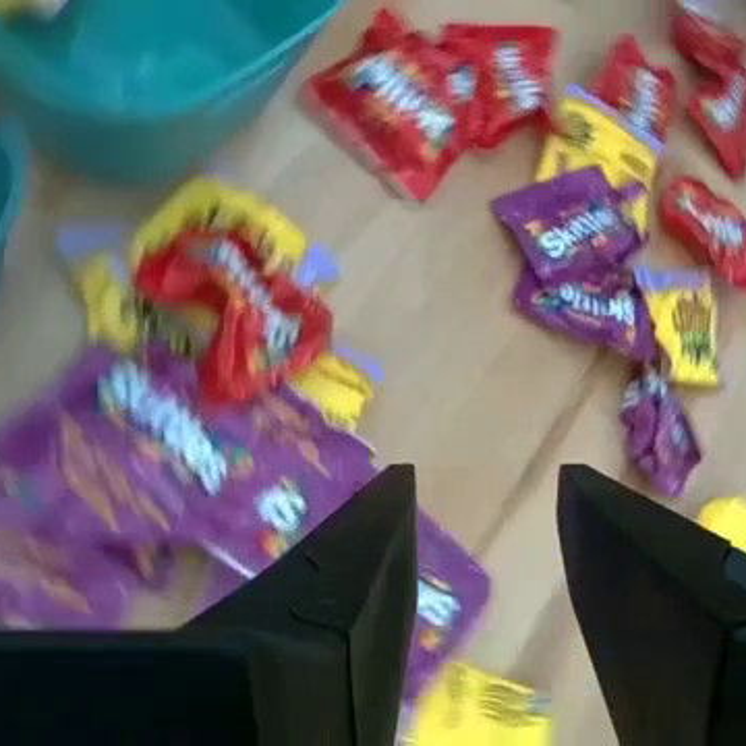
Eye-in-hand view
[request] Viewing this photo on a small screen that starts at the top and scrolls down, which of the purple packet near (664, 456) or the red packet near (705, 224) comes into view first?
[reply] The red packet
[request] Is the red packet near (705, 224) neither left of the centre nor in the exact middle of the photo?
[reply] Yes
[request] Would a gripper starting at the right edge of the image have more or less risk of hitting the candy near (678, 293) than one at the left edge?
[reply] More
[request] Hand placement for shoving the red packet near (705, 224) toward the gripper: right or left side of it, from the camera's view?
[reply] Right
